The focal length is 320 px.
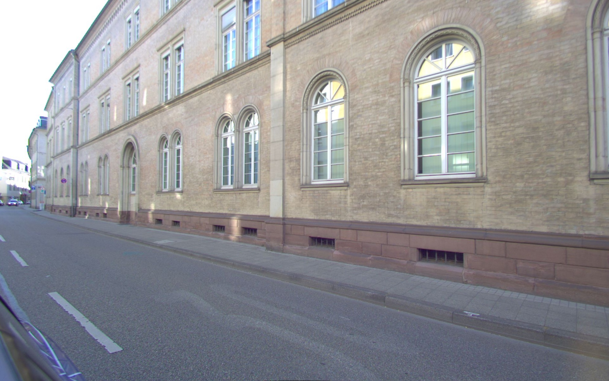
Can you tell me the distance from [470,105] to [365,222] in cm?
309

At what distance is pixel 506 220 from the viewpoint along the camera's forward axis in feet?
17.1

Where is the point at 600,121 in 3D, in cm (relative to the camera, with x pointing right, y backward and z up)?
(423, -445, 93)

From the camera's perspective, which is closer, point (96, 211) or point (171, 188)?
point (171, 188)

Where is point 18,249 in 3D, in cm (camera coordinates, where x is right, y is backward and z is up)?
(-855, -962, -176)

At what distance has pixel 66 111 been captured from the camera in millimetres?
30082

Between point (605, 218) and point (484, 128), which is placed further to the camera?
point (484, 128)

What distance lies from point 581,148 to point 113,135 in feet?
76.2

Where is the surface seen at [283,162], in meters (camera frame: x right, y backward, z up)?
(-0.46, -8.83, 0.73)

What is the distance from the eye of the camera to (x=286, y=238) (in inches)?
340

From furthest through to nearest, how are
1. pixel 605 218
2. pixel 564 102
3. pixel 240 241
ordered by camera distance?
pixel 240 241 → pixel 564 102 → pixel 605 218

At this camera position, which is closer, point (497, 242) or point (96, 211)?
point (497, 242)

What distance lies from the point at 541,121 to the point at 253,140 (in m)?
7.94

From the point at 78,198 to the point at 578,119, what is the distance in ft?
107

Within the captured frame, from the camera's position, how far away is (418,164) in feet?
21.2

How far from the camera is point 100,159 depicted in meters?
23.0

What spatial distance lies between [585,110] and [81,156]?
31757 millimetres

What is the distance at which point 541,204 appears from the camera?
4.87 m

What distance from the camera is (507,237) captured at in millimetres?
5077

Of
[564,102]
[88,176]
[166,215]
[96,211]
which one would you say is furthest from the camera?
[88,176]

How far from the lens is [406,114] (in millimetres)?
6442

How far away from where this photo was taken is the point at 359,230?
23.2 ft

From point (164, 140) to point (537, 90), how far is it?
1497cm
